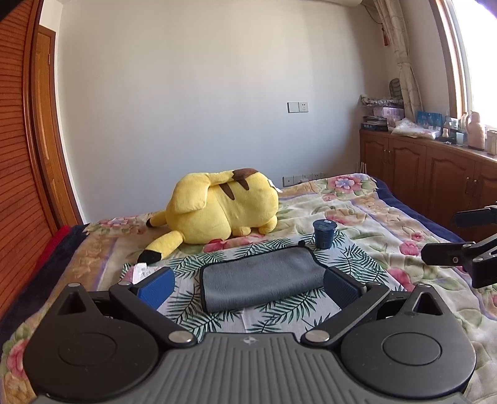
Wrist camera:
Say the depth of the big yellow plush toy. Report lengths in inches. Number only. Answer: 28.2
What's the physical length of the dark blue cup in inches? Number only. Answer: 3.3
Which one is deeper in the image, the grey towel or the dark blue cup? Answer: dark blue cup
